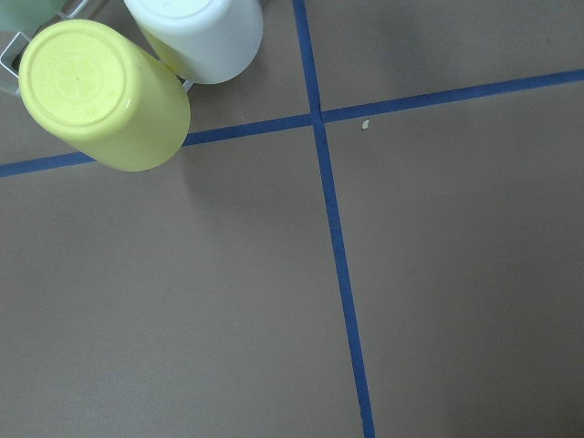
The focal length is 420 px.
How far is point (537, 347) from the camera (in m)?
0.37
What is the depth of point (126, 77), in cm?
19.9
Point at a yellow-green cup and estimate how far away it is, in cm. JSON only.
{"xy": [92, 87], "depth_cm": 19.7}
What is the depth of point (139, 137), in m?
0.23
